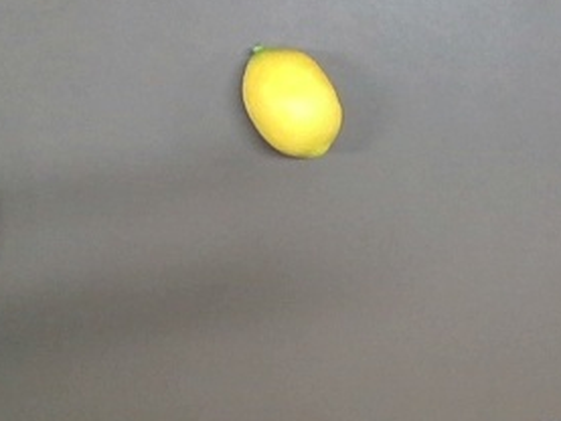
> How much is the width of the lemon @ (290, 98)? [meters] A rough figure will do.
Close to 0.07 metres.
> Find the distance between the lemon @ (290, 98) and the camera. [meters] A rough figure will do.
Around 0.55 metres.
